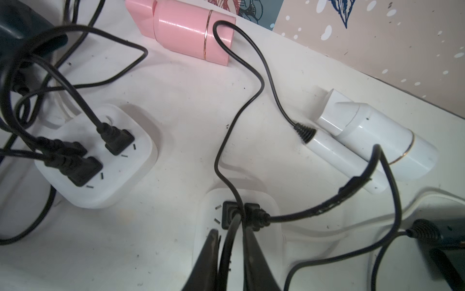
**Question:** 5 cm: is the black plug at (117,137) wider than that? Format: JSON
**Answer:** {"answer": false}

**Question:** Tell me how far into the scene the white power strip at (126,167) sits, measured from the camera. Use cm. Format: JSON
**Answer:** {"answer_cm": 18}

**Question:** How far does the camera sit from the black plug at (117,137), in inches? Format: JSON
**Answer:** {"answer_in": 7}

